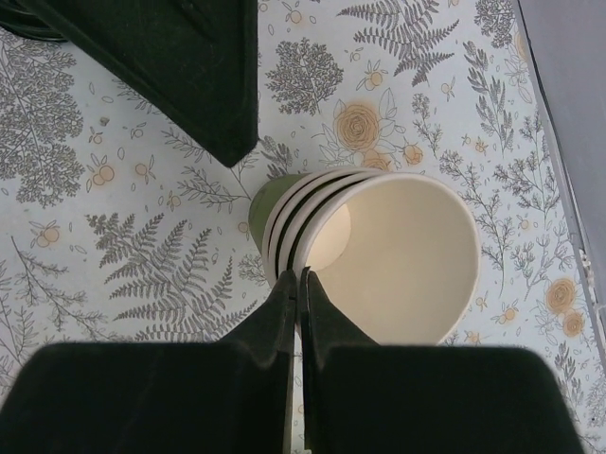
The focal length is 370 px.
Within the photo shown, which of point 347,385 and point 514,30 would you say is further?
point 514,30

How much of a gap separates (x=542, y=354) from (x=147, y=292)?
408mm

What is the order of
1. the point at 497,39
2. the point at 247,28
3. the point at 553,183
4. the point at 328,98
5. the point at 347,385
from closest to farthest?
the point at 347,385, the point at 247,28, the point at 328,98, the point at 497,39, the point at 553,183

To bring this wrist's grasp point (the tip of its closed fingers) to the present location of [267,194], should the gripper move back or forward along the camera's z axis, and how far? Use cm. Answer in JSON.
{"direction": "forward", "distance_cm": 13.1}

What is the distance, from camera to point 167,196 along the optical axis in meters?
0.285

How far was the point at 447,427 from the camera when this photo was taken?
30mm

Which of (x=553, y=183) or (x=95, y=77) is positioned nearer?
(x=95, y=77)

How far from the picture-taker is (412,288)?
7.54 inches

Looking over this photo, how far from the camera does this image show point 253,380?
0.140 ft

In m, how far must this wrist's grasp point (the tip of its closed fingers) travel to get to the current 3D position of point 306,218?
0.025

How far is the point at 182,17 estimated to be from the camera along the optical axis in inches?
3.44

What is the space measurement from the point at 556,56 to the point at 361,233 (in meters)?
0.286

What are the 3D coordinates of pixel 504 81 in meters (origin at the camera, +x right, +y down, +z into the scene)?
(0.187, -0.139, 0.343)

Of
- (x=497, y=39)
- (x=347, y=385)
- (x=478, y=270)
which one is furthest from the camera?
(x=497, y=39)

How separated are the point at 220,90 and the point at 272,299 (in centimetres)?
6.0

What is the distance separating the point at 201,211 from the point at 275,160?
72 mm

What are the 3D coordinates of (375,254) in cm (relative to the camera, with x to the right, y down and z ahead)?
(4.2, 1.4, 21.9)

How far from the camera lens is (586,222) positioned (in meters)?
0.389

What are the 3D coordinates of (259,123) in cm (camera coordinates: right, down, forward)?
(-3.4, -8.5, 29.5)

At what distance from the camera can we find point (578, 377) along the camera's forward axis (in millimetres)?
420

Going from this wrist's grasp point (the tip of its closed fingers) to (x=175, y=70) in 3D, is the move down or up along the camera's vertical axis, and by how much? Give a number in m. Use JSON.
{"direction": "up", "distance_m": 0.060}

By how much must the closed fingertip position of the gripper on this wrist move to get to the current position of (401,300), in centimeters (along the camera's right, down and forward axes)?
(5.2, 1.7, 4.3)

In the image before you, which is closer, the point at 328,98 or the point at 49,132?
the point at 49,132

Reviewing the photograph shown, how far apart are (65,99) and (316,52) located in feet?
0.621

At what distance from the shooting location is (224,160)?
110mm

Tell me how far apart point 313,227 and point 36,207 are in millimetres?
233

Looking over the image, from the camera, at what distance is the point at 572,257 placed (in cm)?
39.3
